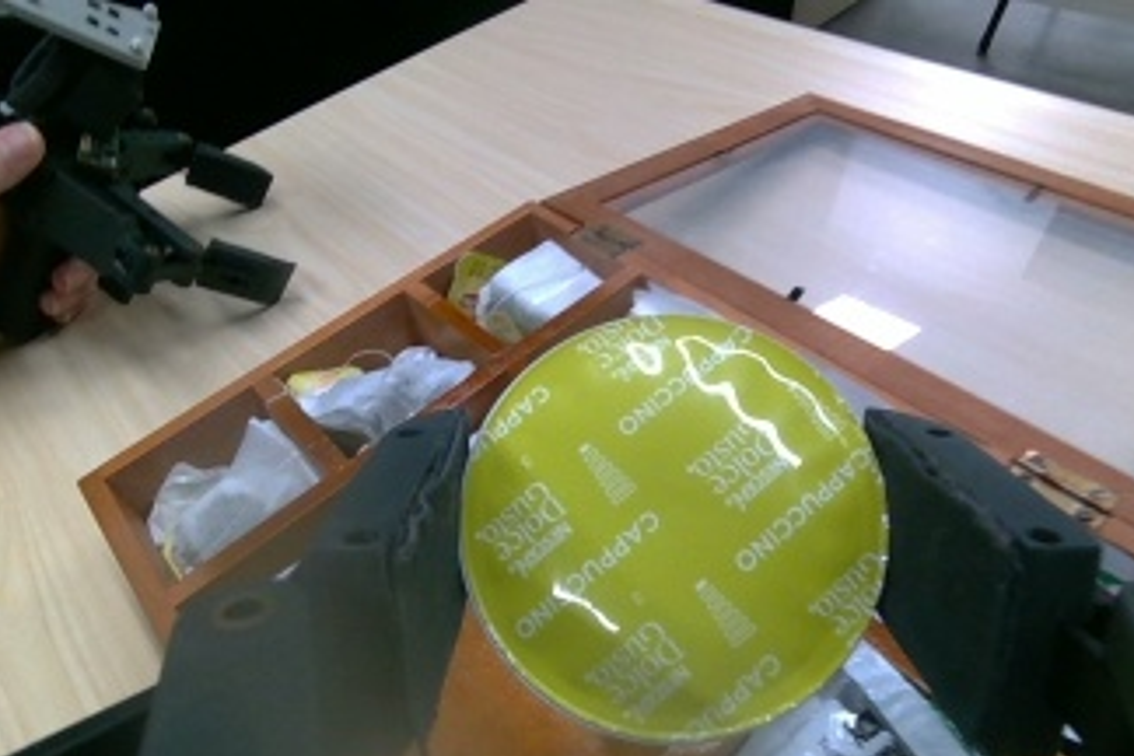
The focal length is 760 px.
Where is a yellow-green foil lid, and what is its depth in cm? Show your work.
Location: (673, 530)
Edges: (463, 528), (883, 528)
Apparent size = 883 - 463 = 420 px
True size ≈ 4.7 cm
Distance from the camera = focal length · true size / apparent size = 760 · 4.7 / 420 = 8.5 cm
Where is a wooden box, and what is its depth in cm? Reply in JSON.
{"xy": [859, 236], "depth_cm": 34.6}
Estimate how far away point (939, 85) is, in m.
0.43
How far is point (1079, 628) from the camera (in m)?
0.07
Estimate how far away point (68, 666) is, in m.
0.26
